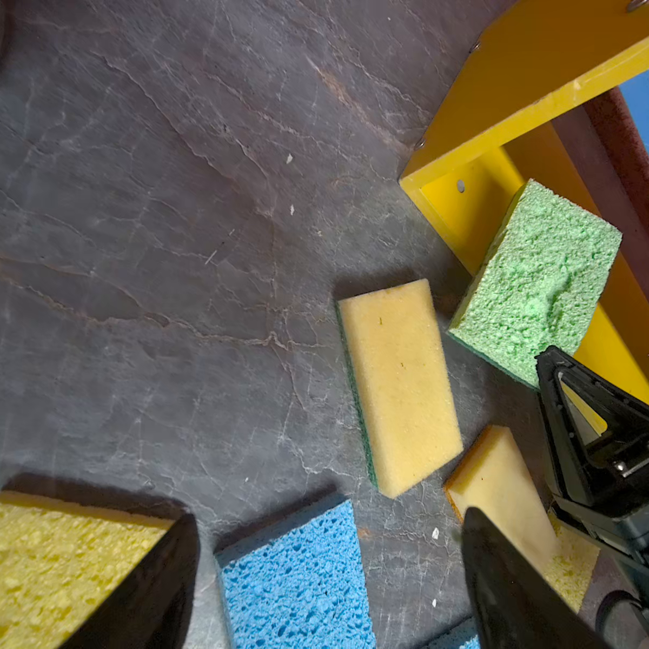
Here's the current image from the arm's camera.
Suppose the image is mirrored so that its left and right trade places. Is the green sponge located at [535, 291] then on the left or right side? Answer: left
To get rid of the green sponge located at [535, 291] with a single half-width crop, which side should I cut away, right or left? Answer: right
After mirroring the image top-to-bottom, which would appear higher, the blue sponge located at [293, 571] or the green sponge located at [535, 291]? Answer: the blue sponge
